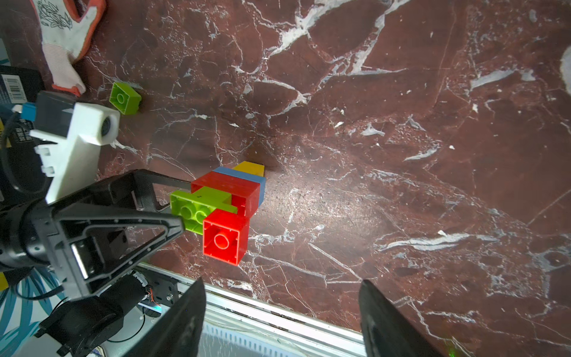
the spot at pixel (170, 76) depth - 29.3 cm
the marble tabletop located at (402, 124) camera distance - 22.9 cm
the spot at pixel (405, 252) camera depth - 27.2 cm
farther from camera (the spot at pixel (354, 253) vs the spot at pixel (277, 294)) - The spot at pixel (277, 294)
